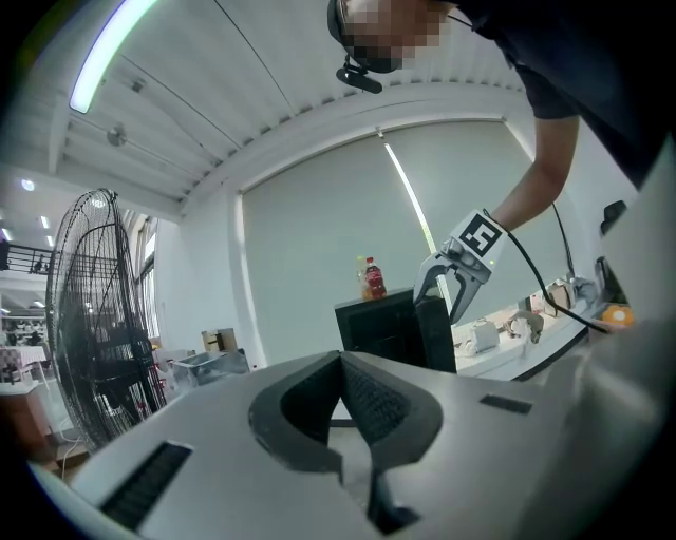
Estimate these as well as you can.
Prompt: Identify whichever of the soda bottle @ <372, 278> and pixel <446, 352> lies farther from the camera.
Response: The soda bottle @ <372, 278>

